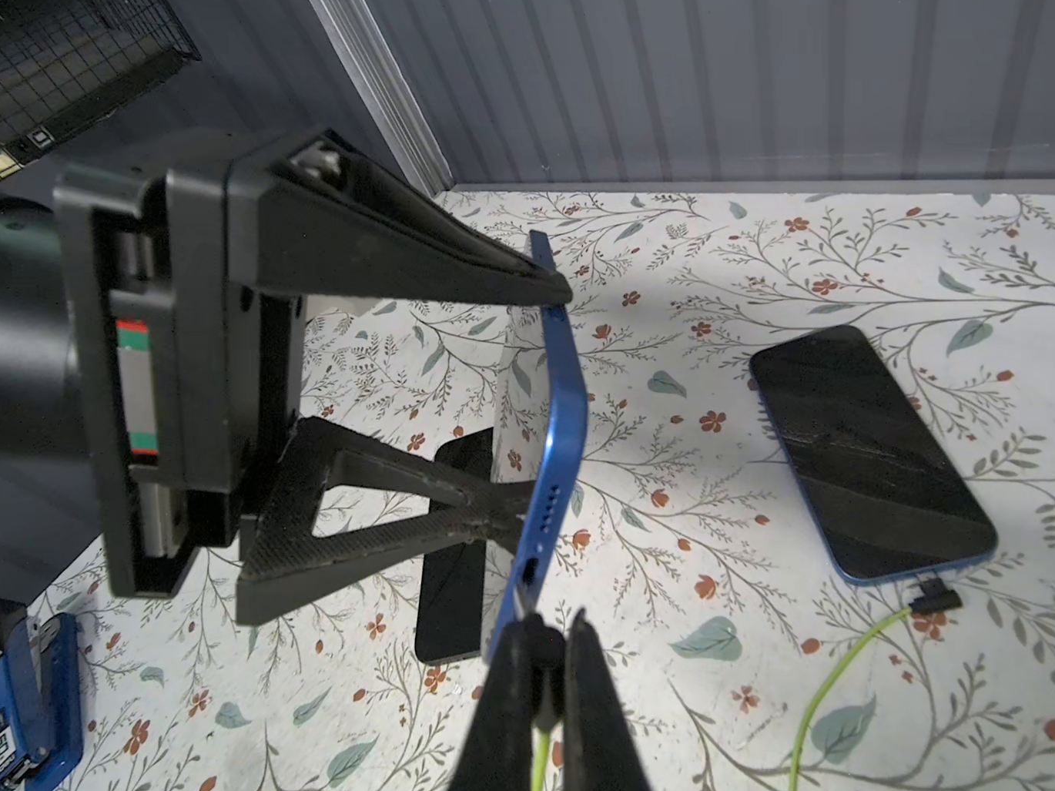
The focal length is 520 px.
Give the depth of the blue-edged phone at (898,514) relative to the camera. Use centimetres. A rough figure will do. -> Roughly 26 cm
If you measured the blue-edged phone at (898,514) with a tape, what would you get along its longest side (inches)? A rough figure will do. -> Roughly 6 in
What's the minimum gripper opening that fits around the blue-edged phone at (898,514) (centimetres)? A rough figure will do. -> Roughly 7 cm
